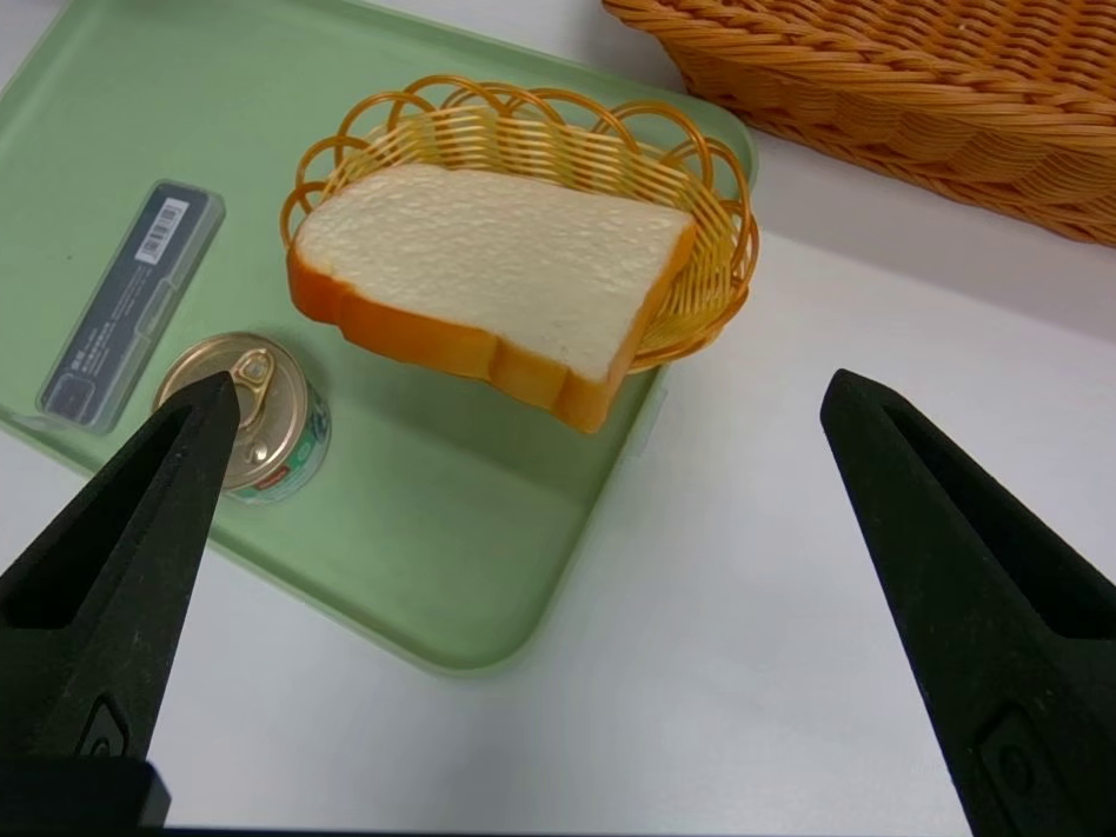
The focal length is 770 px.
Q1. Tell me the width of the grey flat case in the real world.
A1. 3.7 centimetres

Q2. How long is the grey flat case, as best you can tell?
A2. 12.6 centimetres

